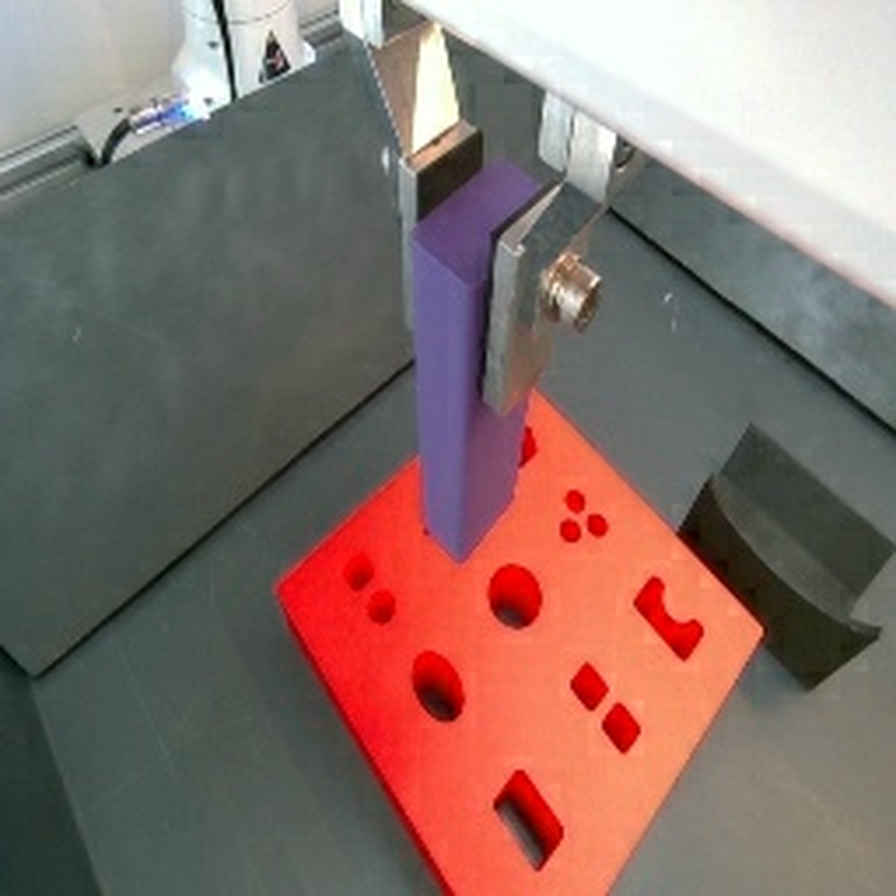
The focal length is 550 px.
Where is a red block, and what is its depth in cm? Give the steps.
Position in the image: (526, 708)
Opposite edges: (385, 790), (668, 529)
Apparent size = sqrt((668 - 385)^2 + (790 - 529)^2) = 385 px
True size: about 23.1 cm
Depth = focal length * true size / apparent size = 550 * 23.1 / 385 = 33.0 cm
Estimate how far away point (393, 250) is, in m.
0.490
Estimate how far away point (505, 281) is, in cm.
11.5
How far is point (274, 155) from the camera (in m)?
0.428
